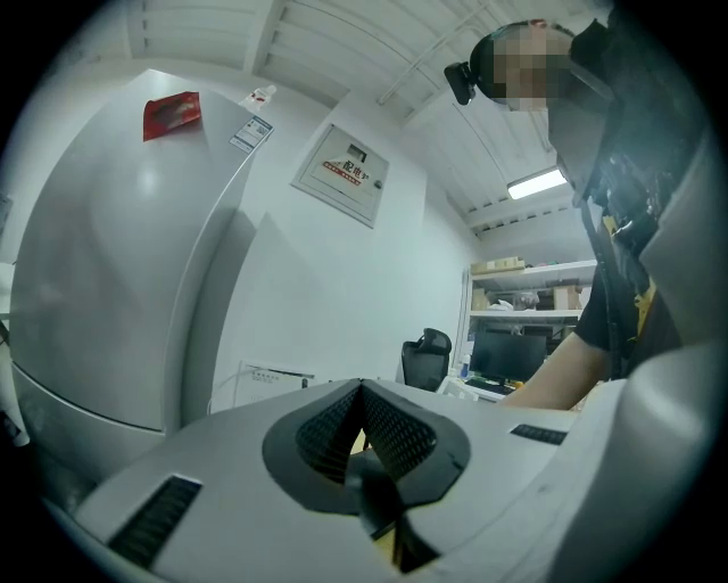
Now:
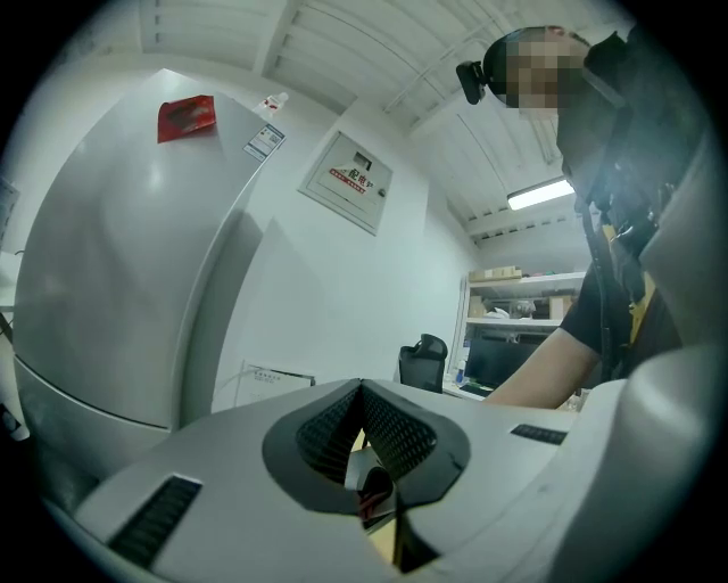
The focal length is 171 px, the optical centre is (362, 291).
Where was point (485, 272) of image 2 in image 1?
[487, 264]
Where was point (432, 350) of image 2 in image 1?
[436, 344]
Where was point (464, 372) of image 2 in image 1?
[469, 367]
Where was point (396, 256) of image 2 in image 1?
[395, 249]
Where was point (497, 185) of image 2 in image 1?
[496, 174]
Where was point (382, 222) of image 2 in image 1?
[379, 214]
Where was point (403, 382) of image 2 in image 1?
[405, 378]
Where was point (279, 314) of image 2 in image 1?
[275, 312]
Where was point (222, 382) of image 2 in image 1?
[219, 383]
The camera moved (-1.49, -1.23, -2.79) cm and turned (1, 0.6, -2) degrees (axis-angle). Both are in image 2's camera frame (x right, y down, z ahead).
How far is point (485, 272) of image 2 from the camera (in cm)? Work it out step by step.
Same point in image 1: (487, 264)
Lens distortion: too large to triangulate
Estimated depth: about 166.8 cm
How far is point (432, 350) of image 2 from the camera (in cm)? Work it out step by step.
Same point in image 1: (436, 344)
Lens distortion: small
Without the rotation = (436, 344) rotated by (-1, -0.6, 2) degrees = (432, 350)
Parallax in x = 432 - 432 = 0 px, too small to triangulate
Estimated depth: about 112.6 cm
